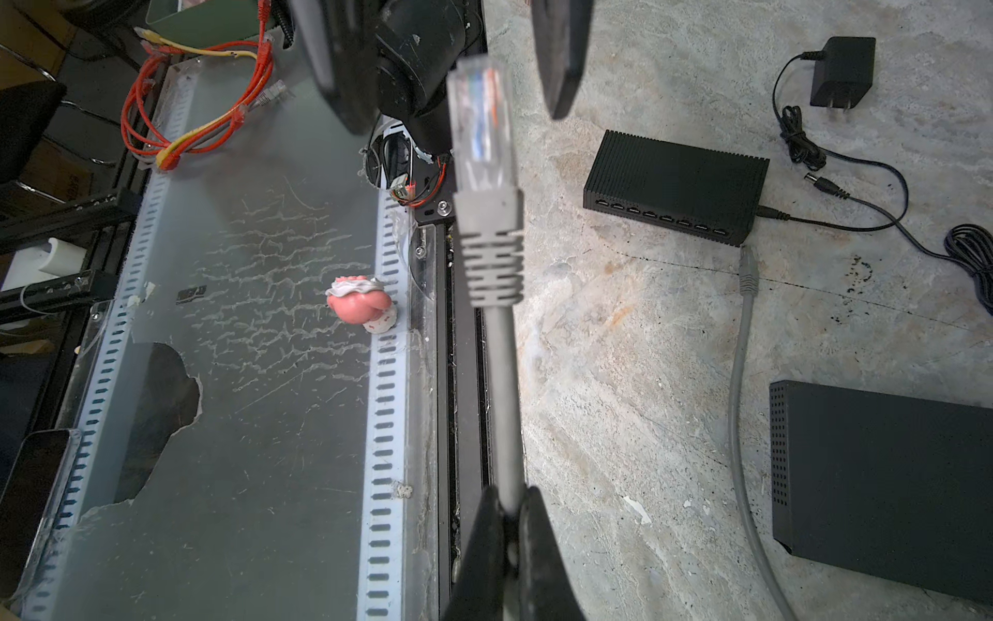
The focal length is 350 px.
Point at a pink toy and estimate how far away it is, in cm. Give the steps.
Location: (360, 300)
Endpoints: (330, 288), (396, 315)
Size in pixels = sqrt((396 - 330)^2 + (315 - 288)^2) = 71 px
True size: about 6.2 cm
Distance = focal length * true size / size in pixels = 350 * 6.2 / 71 = 30.6 cm
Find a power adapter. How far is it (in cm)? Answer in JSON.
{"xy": [846, 59], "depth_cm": 30.3}
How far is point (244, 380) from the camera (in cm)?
36.7
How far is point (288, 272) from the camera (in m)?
0.397
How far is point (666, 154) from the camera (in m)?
0.312
